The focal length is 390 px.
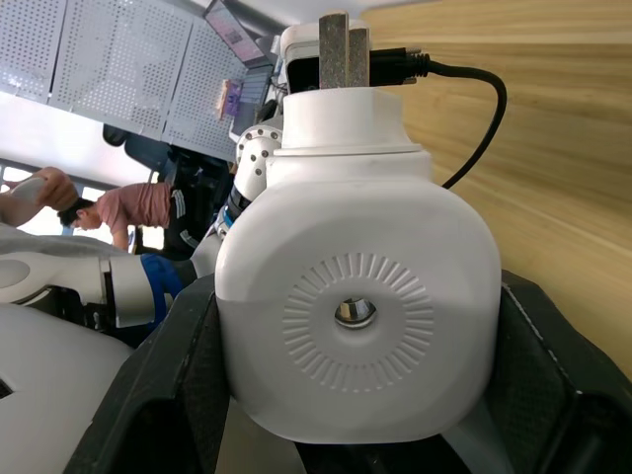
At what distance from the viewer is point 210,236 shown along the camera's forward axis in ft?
1.213

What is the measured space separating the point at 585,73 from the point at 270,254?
14.17 inches

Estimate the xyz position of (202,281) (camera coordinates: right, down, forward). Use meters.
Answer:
(-0.025, 0.010, 0.085)

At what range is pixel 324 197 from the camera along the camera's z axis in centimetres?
7.0

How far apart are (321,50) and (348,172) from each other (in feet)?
0.096

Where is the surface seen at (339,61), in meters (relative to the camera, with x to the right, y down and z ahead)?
(0.005, -0.037, 0.081)

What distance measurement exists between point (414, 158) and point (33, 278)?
329mm

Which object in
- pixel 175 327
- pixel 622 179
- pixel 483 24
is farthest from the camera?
pixel 483 24

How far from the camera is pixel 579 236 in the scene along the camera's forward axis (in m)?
0.290

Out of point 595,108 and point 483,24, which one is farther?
point 483,24

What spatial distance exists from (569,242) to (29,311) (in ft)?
1.323

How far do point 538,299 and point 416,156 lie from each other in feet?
0.117

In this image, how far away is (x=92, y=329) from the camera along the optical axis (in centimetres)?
30.4

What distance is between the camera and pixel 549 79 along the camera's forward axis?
0.336m

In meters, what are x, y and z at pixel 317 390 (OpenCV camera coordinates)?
(0.000, 0.031, 0.078)

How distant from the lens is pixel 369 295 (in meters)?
0.074

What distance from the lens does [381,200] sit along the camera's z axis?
0.227ft

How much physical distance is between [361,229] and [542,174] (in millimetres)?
318

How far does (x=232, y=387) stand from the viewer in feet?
0.265

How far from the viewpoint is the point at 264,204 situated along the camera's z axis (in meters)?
0.073

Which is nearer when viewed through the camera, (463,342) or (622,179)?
(463,342)

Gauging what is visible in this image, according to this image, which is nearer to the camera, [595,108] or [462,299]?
[462,299]

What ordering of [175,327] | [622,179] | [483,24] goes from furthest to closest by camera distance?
[483,24]
[622,179]
[175,327]
